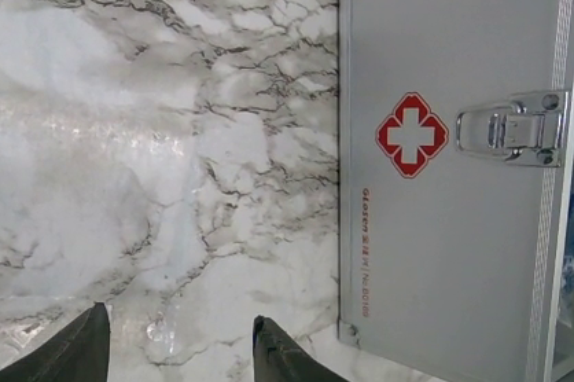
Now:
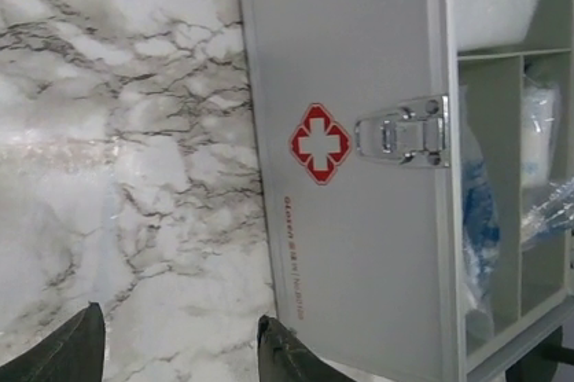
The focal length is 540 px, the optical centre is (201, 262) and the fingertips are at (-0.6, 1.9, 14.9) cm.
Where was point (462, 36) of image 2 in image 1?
out of view
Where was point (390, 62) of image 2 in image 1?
[506, 53]
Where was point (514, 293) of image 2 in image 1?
out of view
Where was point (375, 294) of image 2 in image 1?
[454, 295]
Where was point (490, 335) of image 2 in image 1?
[573, 350]
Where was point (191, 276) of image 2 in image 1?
[261, 261]
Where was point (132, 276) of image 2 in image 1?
[205, 254]
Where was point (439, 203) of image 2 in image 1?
[544, 204]
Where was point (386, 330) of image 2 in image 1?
[462, 333]
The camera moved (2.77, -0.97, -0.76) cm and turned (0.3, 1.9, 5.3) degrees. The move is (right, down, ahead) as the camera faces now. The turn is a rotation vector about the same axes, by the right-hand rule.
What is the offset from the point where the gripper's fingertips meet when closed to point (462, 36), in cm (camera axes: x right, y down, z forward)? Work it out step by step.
Match in image 1: out of view, so can't triangulate
Depth by eye ~ 24.2 cm
Right of the camera = (x - centre x) * depth / focal length = (462 - 201) * 24.2 / 540 = 11.7 cm
Down from the camera = (y - centre y) * depth / focal length = (36 - 262) * 24.2 / 540 = -10.1 cm
Offset = (right, down, depth) - fingertips = (11.7, -10.1, 24.2) - (-0.6, 1.9, 14.9) = (12.3, -12.0, 9.3) cm
Between the fingers? no
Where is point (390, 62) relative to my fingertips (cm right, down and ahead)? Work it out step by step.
Match in image 1: (506, 53)
Lens distortion: small
Without the rotation = (506, 53) rotated by (-0.3, -1.9, -5.3) degrees = (462, 34)
Shift in x = 462 - 390 = 72 px
Pixels from centre = 462 - 201 = 261 px
Depth = (focal length * move right - pixels from centre * move ahead) / shift = (540 * 2.77 - 261 * (-0.76)) / 72 = (1495.8 - (-198.36)) / 72 = 1694.16 / 72 = 23.5 cm
Right of the camera ~ 8.4 cm
Down from the camera ~ -8.8 cm
Offset = (right, down, depth) - fingertips = (8.4, -8.8, 23.5) - (-0.6, 1.9, 14.9) = (9.0, -10.7, 8.6) cm
Between the fingers? no
